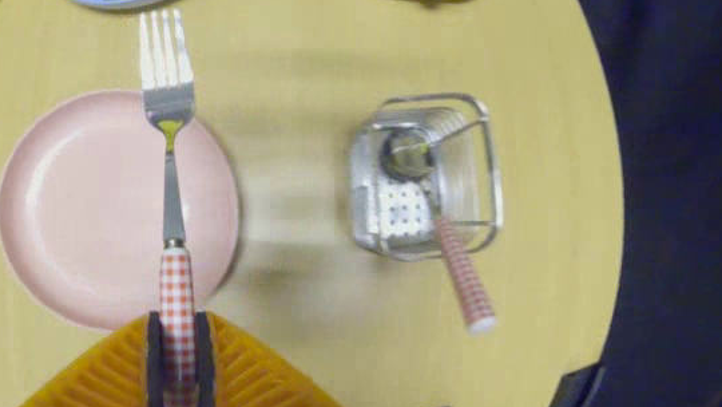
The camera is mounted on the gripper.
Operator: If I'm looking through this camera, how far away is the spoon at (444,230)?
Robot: 25.0 cm
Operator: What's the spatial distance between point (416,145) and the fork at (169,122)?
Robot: 21.0 cm
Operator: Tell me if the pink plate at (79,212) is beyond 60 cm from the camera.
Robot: no
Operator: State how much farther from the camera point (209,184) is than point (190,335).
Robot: 17.6 cm
